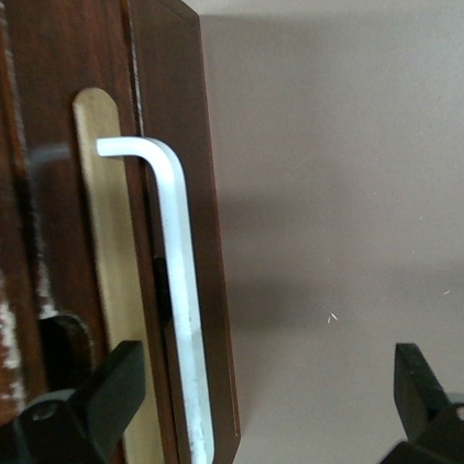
left or right the handle at (154, 151):
left
camera depth of the handle at (154, 151):
0.170 metres
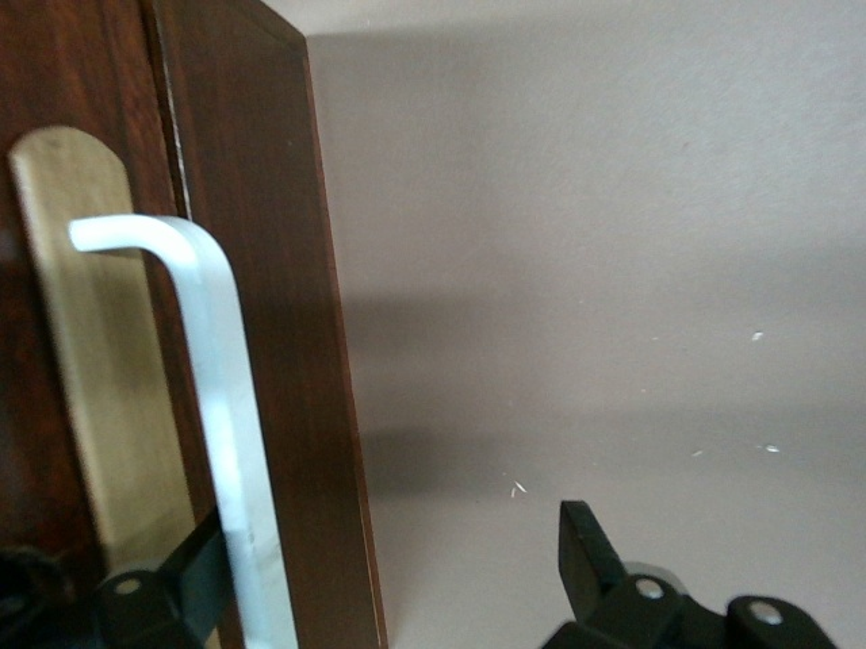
left or right the handle at (194, 257):
left
camera depth of the handle at (194, 257):
0.114 metres
